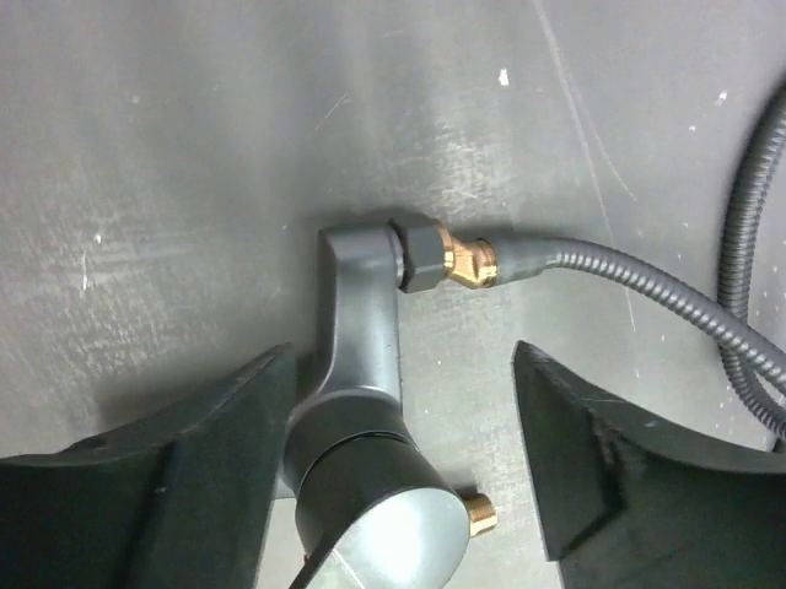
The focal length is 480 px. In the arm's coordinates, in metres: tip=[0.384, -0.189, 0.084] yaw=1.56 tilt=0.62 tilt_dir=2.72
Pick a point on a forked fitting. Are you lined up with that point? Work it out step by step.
Forked fitting: at (362, 331)
Spot straight below the gripper: (377, 317)
Gap right in the image ≈ -0.005 m
Gap up in the image ≈ -0.005 m
Image right, in the arm's axes = (cos(yaw), sin(yaw)) = (cos(1.56), sin(1.56)) = (0.011, 1.000)
Image up, in the arm's axes = (-sin(yaw), cos(yaw)) = (-1.000, 0.011)
Move = gap right × image right + gap up × image up = -0.005 × (0.011, 1.000) + (-0.005) × (-1.000, 0.011) = (0.005, -0.005) m
Goal = tip + move = (0.384, -0.189) + (0.005, -0.005) = (0.389, -0.194) m
Length of the move = √(0.005² + (-0.005)²) = 0.007 m
Lined up (within 0.02 m)? 0.007 < 0.02, so yes
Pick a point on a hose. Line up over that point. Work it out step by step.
Hose: at (614, 273)
Spot straight below the gripper: (377, 317)
Gap right in the image ≈ 0.114 m
Gap up in the image ≈ 0.006 m
Image right, in the arm's axes = (cos(yaw), sin(yaw)) = (cos(1.56), sin(1.56)) = (0.011, 1.000)
Image up, in the arm's axes = (-sin(yaw), cos(yaw)) = (-1.000, 0.011)
Move = gap right × image right + gap up × image up = 0.114 × (0.011, 1.000) + 0.006 × (-1.000, 0.011) = (-0.005, 0.114) m
Goal = tip + move = (0.384, -0.189) + (-0.005, 0.114) = (0.379, -0.075) m
Length of the move = √((-0.005)² + 0.114²) = 0.114 m
Lined up before moving (within 0.02 m)? 0.114 ≥ 0.02, so no
